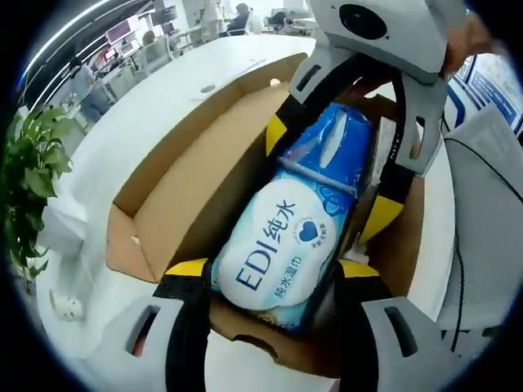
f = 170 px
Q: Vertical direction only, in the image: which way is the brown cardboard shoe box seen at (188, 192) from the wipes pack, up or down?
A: up
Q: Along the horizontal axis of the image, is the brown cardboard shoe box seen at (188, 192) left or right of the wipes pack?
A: left
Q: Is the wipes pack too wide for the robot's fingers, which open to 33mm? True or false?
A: true
